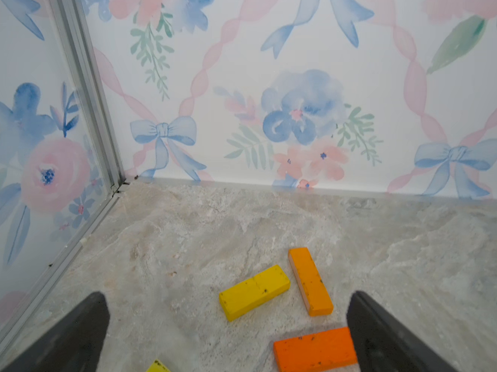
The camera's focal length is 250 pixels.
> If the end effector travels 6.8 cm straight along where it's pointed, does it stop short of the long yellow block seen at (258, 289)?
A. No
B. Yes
B
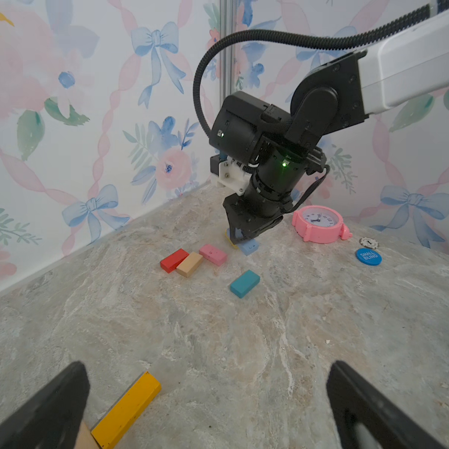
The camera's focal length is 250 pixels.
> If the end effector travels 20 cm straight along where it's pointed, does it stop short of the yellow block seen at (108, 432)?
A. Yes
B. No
B
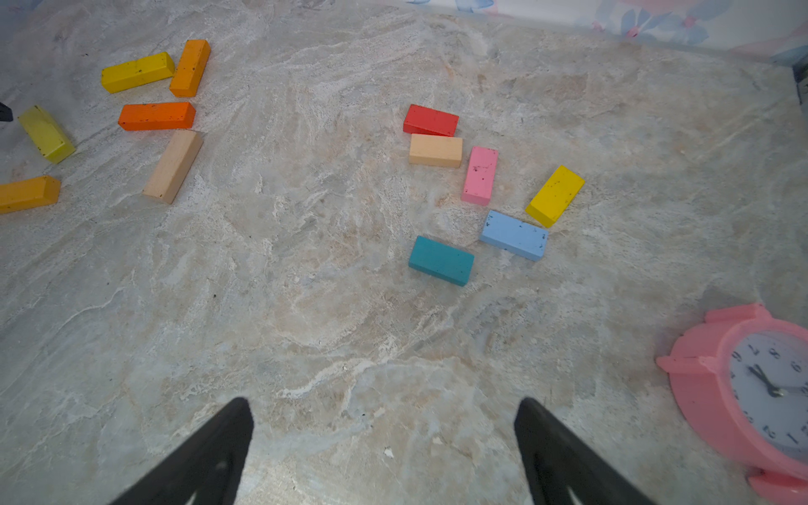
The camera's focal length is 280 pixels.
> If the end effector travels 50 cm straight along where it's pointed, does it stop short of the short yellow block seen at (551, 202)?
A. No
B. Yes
A
